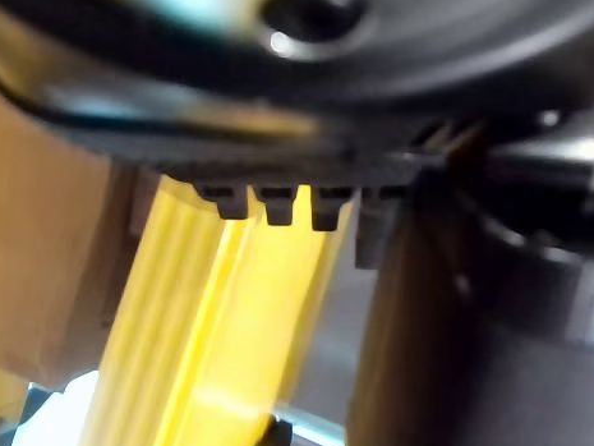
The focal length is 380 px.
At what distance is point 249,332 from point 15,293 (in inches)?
14.41

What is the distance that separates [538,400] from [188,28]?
5.7cm

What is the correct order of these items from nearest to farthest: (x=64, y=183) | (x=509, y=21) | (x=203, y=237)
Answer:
(x=509, y=21) < (x=203, y=237) < (x=64, y=183)

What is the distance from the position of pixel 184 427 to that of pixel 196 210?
127 mm

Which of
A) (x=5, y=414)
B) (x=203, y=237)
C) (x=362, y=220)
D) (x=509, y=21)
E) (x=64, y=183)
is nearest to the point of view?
(x=509, y=21)

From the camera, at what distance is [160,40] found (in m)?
0.04

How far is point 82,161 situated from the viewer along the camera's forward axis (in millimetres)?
444

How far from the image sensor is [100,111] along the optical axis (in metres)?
0.05

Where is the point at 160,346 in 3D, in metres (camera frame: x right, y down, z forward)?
(-0.070, 0.064, 0.191)

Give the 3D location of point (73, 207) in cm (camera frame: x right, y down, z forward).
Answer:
(-26.1, -1.7, 44.7)

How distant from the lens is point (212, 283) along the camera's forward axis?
0.19 m

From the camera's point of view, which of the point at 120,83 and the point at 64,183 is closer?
the point at 120,83

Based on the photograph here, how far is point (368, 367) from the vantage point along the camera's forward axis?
0.221 ft

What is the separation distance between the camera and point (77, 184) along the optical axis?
0.45m

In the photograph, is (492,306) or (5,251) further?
(5,251)

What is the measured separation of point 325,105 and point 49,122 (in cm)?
3.9

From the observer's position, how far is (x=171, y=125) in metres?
0.05

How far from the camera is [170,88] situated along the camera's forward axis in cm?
4.6

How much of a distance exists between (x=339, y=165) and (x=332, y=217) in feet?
0.22

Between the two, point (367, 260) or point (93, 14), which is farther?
point (367, 260)

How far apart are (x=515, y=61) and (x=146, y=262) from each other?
183mm

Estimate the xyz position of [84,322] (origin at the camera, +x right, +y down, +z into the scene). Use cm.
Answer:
(-26.5, 12.5, 46.6)

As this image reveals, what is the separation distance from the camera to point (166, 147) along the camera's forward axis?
56 mm
